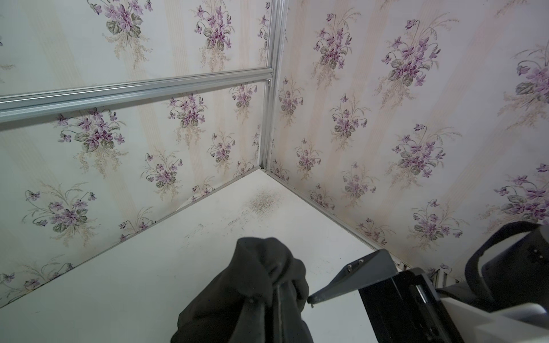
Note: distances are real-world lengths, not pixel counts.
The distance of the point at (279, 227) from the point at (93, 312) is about 491 mm.
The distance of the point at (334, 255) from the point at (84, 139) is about 716 mm.
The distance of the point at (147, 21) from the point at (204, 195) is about 526 mm.
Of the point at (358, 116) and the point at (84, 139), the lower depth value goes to the point at (84, 139).
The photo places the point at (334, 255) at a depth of 596 mm.
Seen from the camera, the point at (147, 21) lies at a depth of 436 mm.
